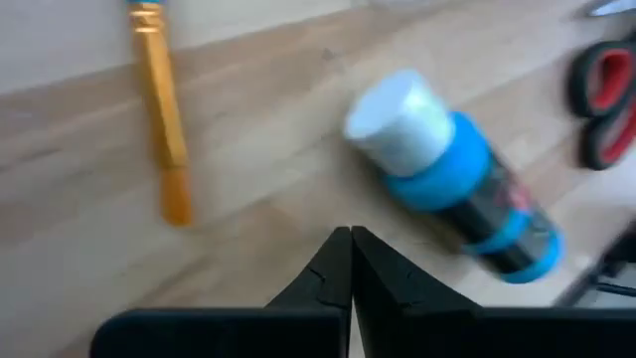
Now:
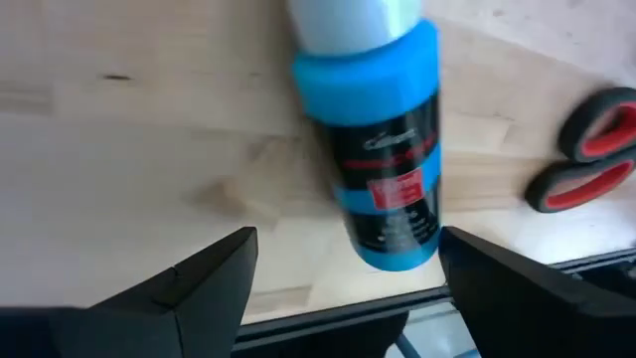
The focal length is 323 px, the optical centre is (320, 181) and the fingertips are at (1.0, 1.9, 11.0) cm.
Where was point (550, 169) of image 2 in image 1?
[586, 131]
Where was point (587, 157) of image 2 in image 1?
[605, 108]
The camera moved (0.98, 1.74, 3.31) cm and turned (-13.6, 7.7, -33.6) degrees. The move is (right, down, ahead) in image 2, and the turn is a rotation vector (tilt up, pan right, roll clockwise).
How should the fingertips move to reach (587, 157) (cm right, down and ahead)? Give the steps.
In image 1: (605, 108)
Lens distortion: small
Corrected for the turn = (605, 108) rotated by (13.6, -7.7, 33.6) degrees = (556, 189)
Parallax in y = 189 − 157 = 32 px
Pixels from centre = 189 − 181 = 8 px
Depth = (focal length × move down − pixels from centre × move ahead) ÷ parallax = (323 × 1.74 − 8 × 3.31) ÷ 32 = (562.02 − 26.48) ÷ 32 = 535.54 ÷ 32 = 16.7 cm
Right of the camera ≈ 14.0 cm
Down from the camera ≈ -1.3 cm
Offset = (right, down, depth) − fingertips = (14.0, -1.3, 16.7) − (1.0, 1.9, 11.0) = (13.0, -3.2, 5.7) cm
If I closed now, would that point be between the fingertips? no
